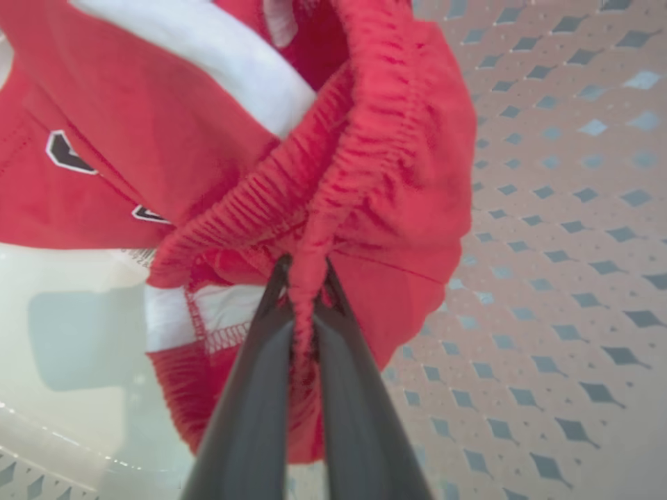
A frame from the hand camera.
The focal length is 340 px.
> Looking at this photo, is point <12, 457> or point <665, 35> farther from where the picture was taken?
point <12, 457>
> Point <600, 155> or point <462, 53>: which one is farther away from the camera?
point <462, 53>
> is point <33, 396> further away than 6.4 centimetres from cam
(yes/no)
yes
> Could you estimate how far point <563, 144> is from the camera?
about 12.2 centimetres
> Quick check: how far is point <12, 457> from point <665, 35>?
about 26.3 centimetres
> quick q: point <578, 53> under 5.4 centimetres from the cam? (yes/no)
no
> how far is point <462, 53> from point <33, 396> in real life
about 23.4 centimetres
